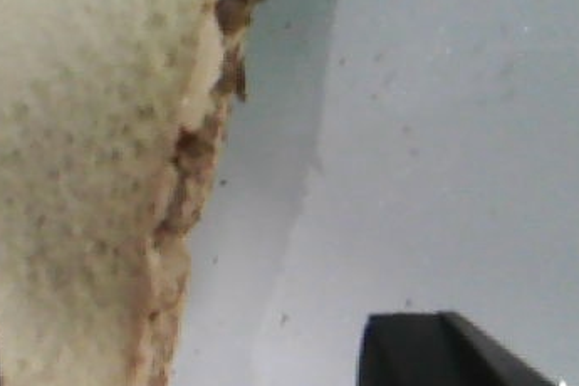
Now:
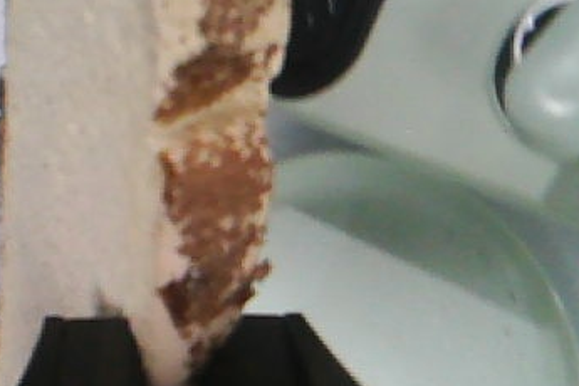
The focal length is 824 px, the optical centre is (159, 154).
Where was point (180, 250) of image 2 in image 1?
moved
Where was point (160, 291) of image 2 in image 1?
moved
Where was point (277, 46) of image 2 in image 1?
moved
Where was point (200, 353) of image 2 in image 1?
moved
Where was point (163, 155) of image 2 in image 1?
moved
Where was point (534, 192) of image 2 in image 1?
out of view
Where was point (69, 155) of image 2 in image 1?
moved
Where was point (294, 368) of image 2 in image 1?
on the gripper
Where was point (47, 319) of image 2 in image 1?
on the gripper
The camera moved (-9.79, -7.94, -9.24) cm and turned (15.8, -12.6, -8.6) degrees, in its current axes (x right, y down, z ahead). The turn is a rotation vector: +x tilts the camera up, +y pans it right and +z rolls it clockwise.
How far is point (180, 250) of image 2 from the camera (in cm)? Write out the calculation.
In image 1: it moved, so can't triangulate
Estimated depth ≈ 9.4 cm
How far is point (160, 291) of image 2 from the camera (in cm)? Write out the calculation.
In image 1: it moved, so can't triangulate
Estimated depth ≈ 9.5 cm
